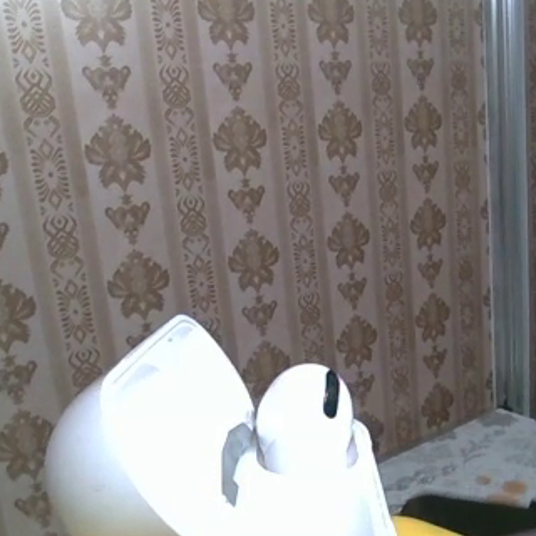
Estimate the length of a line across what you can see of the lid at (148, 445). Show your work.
Physical span ≈ 2.1 cm
Edge pixels: (96, 382), (222, 535)
Span in the image = √((222 - 96)² + (535 - 382)²) = 198 px
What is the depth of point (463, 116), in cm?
91.6
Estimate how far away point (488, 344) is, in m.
1.022
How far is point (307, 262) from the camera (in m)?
0.806
